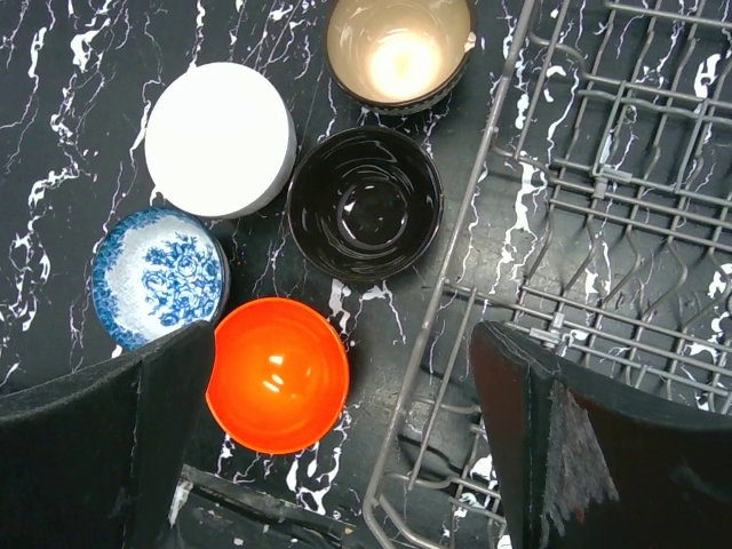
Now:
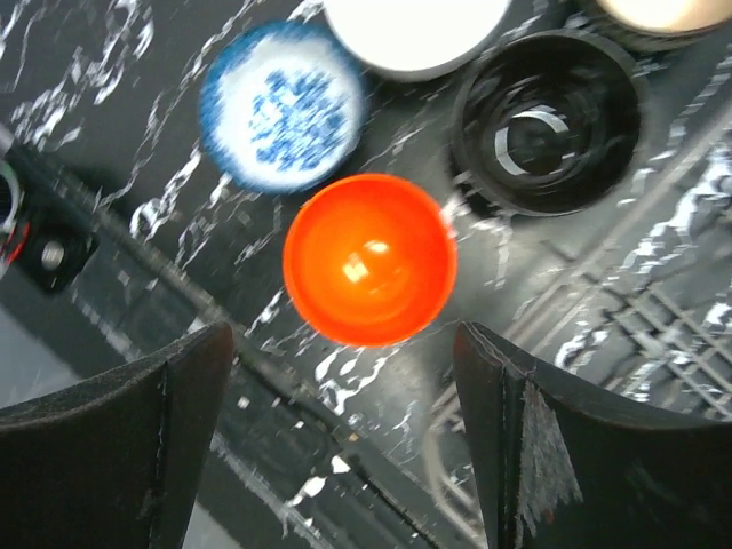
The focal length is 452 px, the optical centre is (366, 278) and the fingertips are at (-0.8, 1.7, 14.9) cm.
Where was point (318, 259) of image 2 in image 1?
[238, 391]
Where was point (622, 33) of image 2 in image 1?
[399, 109]
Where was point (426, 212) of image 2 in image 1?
[301, 313]
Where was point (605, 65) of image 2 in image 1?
[386, 138]
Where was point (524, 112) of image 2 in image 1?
[353, 195]
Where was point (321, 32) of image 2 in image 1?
[166, 208]
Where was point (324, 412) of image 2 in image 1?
[313, 517]
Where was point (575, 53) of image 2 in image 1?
[362, 138]
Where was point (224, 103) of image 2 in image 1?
[118, 291]
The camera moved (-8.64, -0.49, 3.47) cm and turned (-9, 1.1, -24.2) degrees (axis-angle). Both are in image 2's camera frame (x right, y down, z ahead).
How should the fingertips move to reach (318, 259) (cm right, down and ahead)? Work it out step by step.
In image 1: (238, 391)
Lens distortion: small
Without the rotation = (238, 391) rotated by (9, -1.1, 24.2) degrees = (211, 257)
Disparity in x = 211 - 318 = -107 px
Pixels from centre = 211 - 366 = -155 px
Depth = (focal length × move right - pixels from centre × move ahead) / disparity = (452 × (-8.64) - (-155) × 3.47) / (-107) = (-3905.28 - (-537.85)) / (-107) = -3367.43 / (-107) = 31.5 cm
Right of the camera = (x - centre x) × depth / focal length = (318 - 366) × 31.5 / 452 = -3.3 cm
Down from the camera = (y - centre y) × depth / focal length = (259 - 278) × 31.5 / 452 = -1.3 cm
From the fingertips = (right, down, depth) - fingertips = (-3.3, -1.3, 31.5) - (-0.8, 1.7, 14.9) = (-2.5, -3.0, 16.6) cm
Between the fingers? no
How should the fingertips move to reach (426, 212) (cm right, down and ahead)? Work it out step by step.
In image 1: (301, 313)
Lens distortion: small
Without the rotation = (301, 313) rotated by (9, -1.1, 24.2) degrees = (298, 212)
Disparity in x = 298 - 426 = -128 px
Pixels from centre = 298 - 366 = -68 px
Depth = (focal length × move right - pixels from centre × move ahead) / disparity = (452 × (-8.64) - (-68) × 3.47) / (-128) = (-3905.28 - (-235.96)) / (-128) = -3669.32 / (-128) = 28.7 cm
Right of the camera = (x - centre x) × depth / focal length = (426 - 366) × 28.7 / 452 = 3.8 cm
Down from the camera = (y - centre y) × depth / focal length = (212 - 278) × 28.7 / 452 = -4.2 cm
From the fingertips = (right, down, depth) - fingertips = (3.8, -4.2, 28.7) - (-0.8, 1.7, 14.9) = (4.6, -5.9, 13.8) cm
Between the fingers? no
